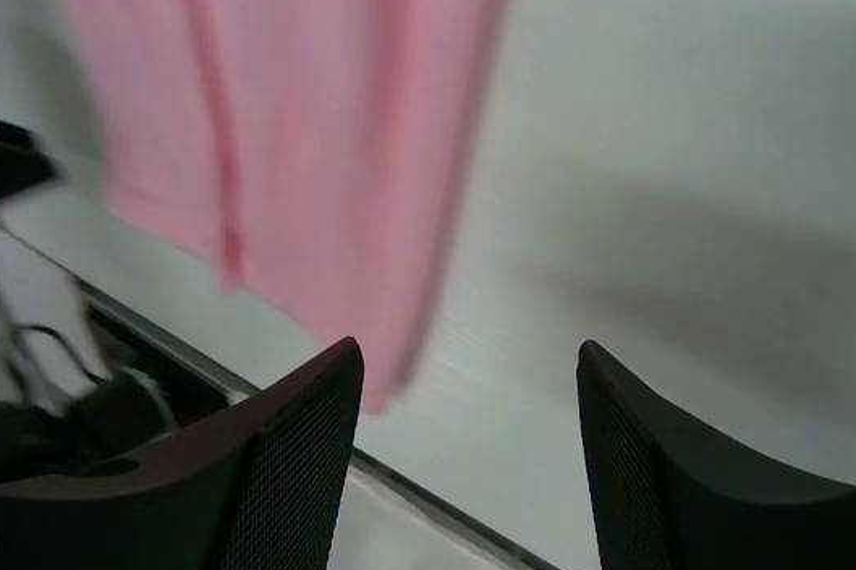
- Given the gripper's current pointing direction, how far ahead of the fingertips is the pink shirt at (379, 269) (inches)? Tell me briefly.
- 3.5 inches ahead.
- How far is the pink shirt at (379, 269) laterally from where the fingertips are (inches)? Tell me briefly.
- Maybe 1.7 inches to the left.
